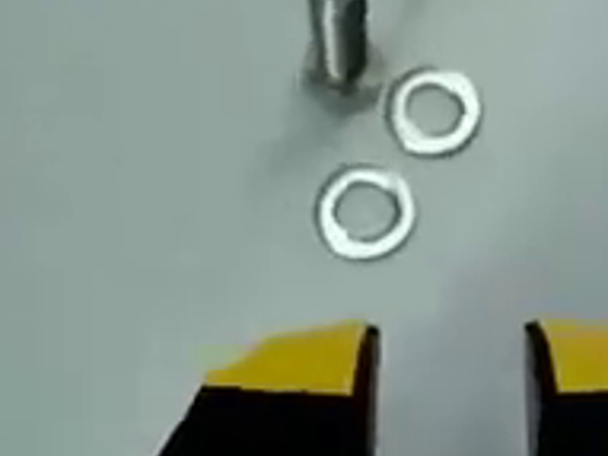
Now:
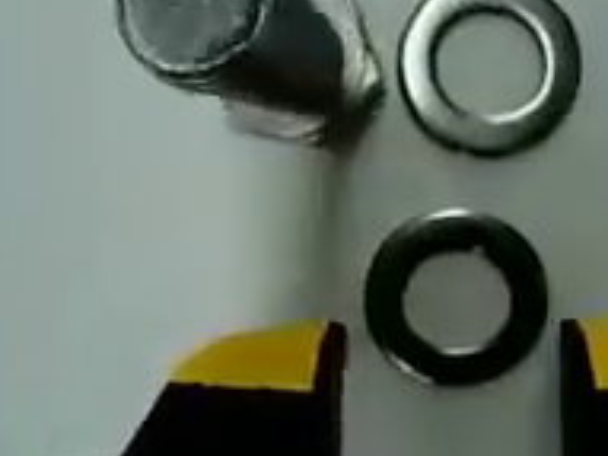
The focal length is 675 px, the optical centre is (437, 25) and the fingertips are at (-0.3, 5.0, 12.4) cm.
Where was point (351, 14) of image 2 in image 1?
[377, 58]
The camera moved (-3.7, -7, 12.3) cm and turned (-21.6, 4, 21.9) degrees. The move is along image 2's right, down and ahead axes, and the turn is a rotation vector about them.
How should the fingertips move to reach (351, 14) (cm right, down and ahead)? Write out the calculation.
In image 1: (377, 58)
Lens distortion: small
Without the rotation = (377, 58) rotated by (21.6, -4, -21.9) degrees = (293, -168)
Parallax in y = -168 - 14 = -182 px
Pixels from centre = -168 - 25 = -193 px
Depth = (focal length * move down - pixels from centre * move ahead) / parallax = (675 * (-7) - (-193) * 12.3) / (-182) = (-4725 - (-2373.9)) / (-182) = -2351.1 / (-182) = 12.9 cm
Right of the camera = (x - centre x) * depth / focal length = (351 - 437) * 12.9 / 675 = -1.6 cm
Down from the camera = (y - centre y) * depth / focal length = (14 - 25) * 12.9 / 675 = -0.2 cm
Offset = (right, down, depth) - fingertips = (-1.6, -0.2, 12.9) - (-0.3, 5.0, 12.4) = (-1.3, -5.2, 0.5) cm
If I closed now, would that point be between the fingertips? no
